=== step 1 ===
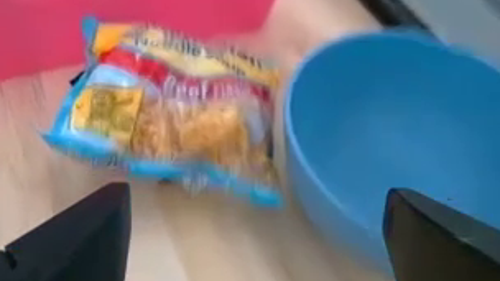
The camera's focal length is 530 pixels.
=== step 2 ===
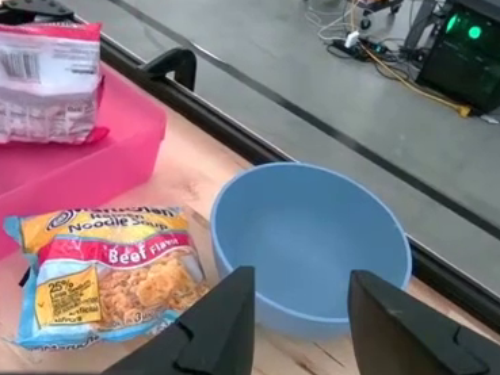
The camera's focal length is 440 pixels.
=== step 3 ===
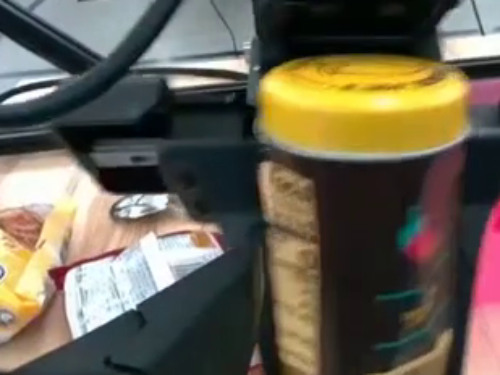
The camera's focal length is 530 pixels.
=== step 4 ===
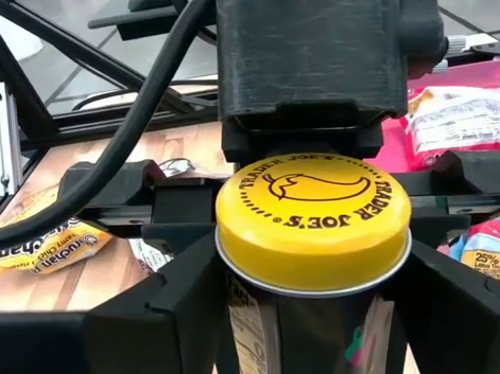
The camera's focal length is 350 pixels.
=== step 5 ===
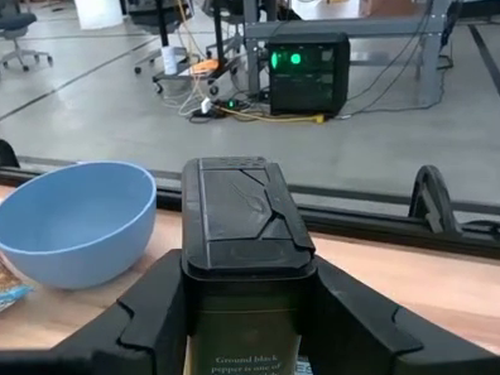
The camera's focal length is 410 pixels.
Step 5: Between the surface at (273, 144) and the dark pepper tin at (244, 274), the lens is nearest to the dark pepper tin at (244, 274).
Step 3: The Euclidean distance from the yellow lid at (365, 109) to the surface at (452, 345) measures 80 mm.
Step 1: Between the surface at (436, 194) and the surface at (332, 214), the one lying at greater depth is the surface at (436, 194).
